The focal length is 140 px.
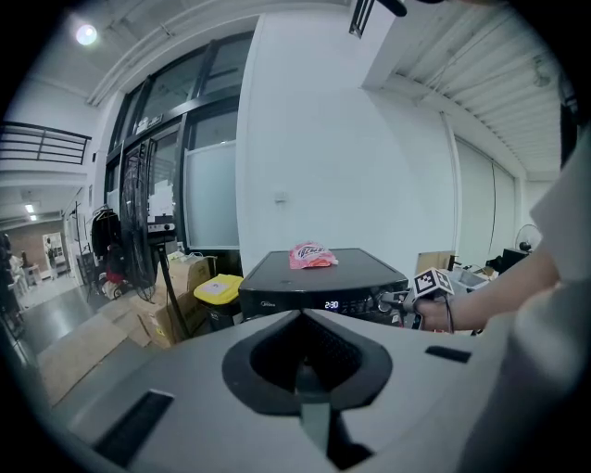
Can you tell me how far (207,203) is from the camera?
1.445 metres

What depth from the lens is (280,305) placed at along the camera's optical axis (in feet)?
1.339

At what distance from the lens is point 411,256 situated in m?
1.120

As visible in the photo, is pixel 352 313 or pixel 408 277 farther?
pixel 408 277

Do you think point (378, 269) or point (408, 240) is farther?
point (408, 240)

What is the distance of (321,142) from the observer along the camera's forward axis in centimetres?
100.4

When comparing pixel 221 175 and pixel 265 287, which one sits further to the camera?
pixel 221 175

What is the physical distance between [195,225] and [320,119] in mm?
1739

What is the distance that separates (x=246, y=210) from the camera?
1.107 m

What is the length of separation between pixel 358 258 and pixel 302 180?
2.402ft

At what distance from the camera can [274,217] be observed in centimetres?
112.1

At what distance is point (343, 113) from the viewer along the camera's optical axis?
94.8cm

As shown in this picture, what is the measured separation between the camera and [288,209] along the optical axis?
1105 millimetres

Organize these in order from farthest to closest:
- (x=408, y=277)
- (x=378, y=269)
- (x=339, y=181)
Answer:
(x=408, y=277) > (x=339, y=181) > (x=378, y=269)

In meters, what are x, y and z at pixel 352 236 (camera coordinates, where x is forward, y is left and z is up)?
(1.117, -0.475, -0.003)

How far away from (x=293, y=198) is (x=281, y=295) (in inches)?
32.95

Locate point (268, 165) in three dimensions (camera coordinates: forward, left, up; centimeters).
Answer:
(105.7, 22.2, 57.6)

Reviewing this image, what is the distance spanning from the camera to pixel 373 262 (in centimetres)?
59.0

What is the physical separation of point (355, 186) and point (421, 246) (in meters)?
0.916

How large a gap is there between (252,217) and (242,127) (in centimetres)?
80.2

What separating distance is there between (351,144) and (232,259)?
167.1 cm

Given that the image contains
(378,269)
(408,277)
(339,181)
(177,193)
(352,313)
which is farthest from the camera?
(177,193)

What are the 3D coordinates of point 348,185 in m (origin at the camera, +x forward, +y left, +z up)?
(1.052, -0.428, 0.417)
